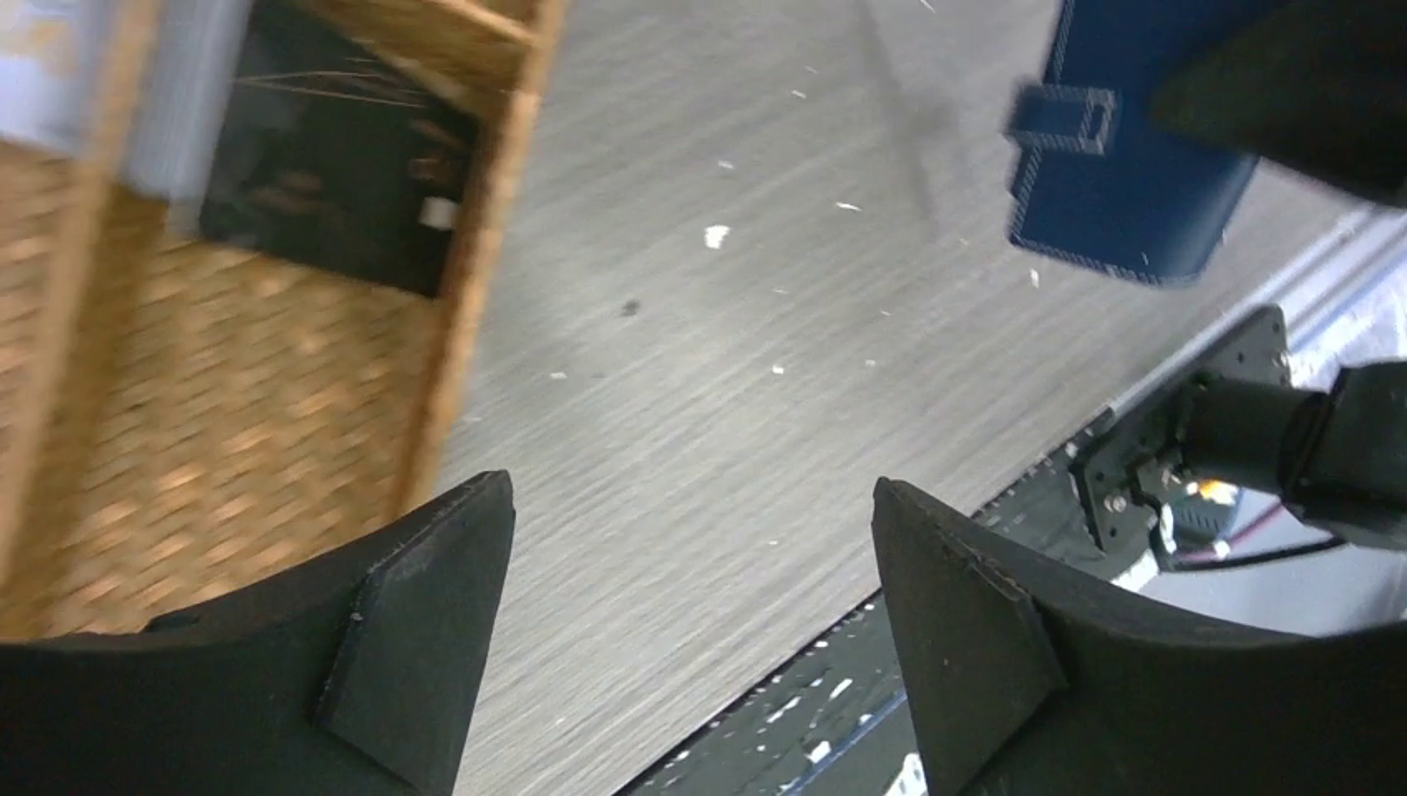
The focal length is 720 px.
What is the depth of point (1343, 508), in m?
0.339
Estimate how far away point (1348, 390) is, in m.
0.351
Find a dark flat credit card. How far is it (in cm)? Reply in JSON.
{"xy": [332, 183], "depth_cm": 18.5}
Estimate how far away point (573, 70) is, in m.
0.250
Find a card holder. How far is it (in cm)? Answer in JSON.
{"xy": [1129, 174], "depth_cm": 23.8}
